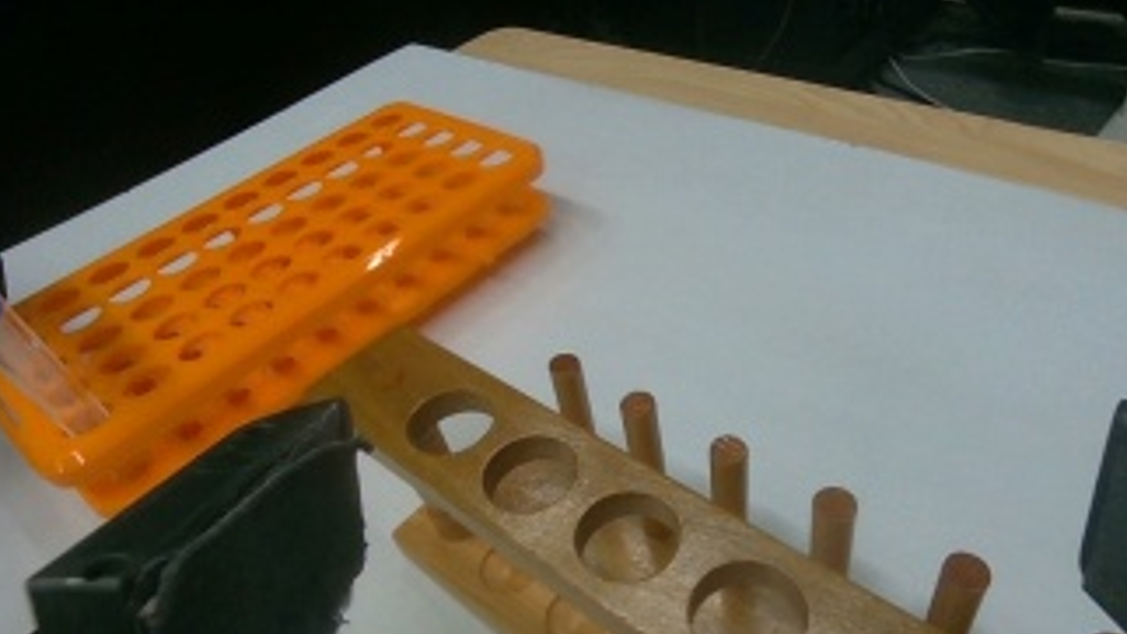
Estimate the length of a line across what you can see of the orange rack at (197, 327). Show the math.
Actual size ≈ 23.9 cm
Opposite edges: (12, 440), (512, 137)
Apparent size = √((512 − 12)² + (440 − 137)²) = 585 px
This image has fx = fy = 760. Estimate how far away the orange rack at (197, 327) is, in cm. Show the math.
Depth = focal length × actual size / apparent size = 760 × 23.9 / 585 = 31.0 cm
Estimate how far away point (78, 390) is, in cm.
26.1
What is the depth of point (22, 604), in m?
0.28
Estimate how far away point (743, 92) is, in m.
0.53
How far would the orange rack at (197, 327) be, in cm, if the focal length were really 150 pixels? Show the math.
Depth = focal length × actual size / apparent size = 150 × 23.9 / 585 = 6.1 cm
